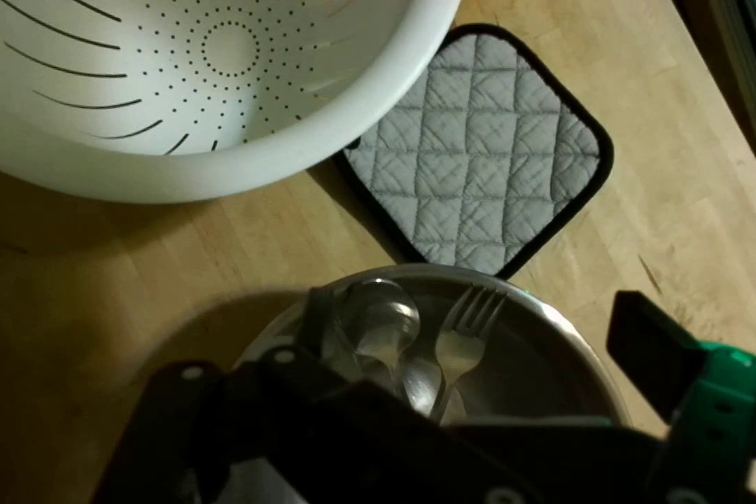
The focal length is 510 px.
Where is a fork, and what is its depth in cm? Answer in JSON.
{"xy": [469, 323], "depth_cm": 26.7}
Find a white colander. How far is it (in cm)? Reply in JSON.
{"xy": [130, 100], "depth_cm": 33.1}
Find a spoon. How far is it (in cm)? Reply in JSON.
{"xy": [379, 310], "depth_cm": 24.3}
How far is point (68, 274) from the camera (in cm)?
34.6
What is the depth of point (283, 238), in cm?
35.8
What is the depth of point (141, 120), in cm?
32.8
